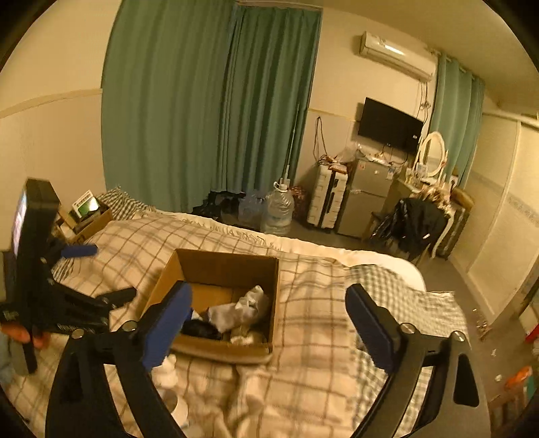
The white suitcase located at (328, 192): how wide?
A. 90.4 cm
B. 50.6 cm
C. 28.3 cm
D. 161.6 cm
C. 28.3 cm
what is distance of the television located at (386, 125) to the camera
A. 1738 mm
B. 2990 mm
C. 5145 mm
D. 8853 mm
A. 1738 mm
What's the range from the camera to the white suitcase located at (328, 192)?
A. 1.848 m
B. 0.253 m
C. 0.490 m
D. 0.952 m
A. 1.848 m
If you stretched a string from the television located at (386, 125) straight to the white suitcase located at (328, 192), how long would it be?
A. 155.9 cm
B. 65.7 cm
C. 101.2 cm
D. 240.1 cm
C. 101.2 cm
